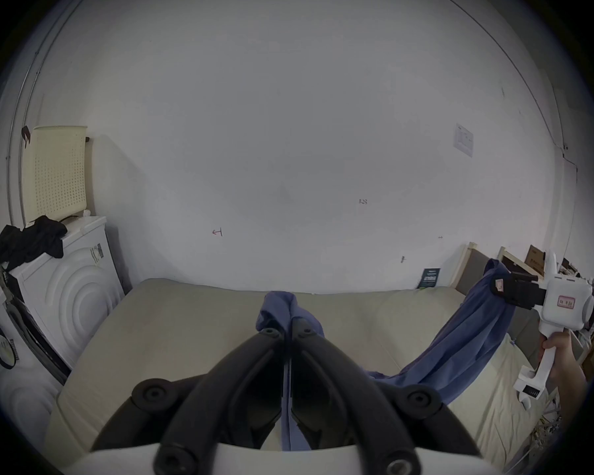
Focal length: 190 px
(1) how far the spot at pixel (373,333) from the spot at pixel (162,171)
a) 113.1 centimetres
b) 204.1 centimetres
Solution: a)
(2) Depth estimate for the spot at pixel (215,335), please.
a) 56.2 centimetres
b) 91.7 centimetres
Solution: a)
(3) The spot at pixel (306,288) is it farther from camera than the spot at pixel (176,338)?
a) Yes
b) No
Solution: a)
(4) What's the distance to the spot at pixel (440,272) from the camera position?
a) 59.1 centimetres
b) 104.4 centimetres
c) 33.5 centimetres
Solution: b)
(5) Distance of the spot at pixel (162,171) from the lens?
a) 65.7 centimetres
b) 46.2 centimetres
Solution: a)
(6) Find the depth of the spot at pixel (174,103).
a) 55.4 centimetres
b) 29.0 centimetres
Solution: a)
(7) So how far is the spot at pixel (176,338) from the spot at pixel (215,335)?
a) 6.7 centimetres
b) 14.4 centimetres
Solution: b)
